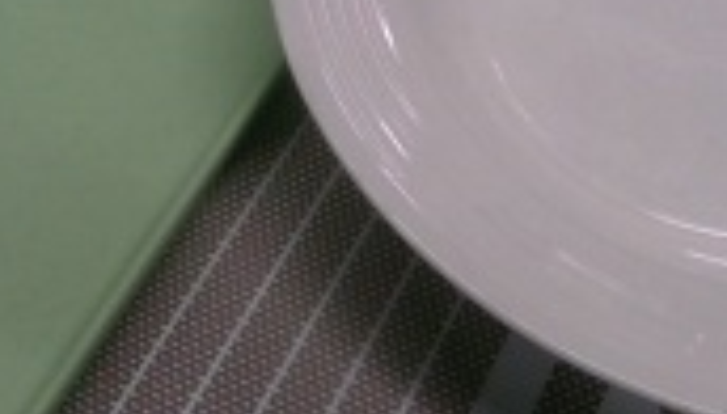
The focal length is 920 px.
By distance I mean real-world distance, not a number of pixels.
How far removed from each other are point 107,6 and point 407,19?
79 millimetres

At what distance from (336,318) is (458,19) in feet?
0.25

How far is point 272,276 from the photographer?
19.9 centimetres

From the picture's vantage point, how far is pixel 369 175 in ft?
0.57

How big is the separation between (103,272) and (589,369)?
3.98 inches

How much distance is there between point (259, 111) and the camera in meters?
0.21

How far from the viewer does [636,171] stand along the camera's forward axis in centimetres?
20.9

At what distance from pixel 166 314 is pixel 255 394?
0.085ft

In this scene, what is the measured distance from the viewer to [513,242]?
173 millimetres

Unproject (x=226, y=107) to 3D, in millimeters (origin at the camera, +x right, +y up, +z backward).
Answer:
(-33, 23, -214)

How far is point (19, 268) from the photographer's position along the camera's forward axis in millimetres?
193

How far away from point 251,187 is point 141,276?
0.04 m

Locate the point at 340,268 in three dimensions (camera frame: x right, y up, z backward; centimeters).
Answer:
(-0.5, -1.3, -20.1)

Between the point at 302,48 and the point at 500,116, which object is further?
the point at 500,116

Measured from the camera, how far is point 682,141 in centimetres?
21.3

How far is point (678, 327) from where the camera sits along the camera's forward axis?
0.553 ft

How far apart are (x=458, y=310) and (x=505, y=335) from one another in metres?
0.01

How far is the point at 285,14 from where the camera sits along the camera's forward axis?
189 mm

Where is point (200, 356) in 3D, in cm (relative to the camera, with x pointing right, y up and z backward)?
(-3.4, -3.1, -18.9)
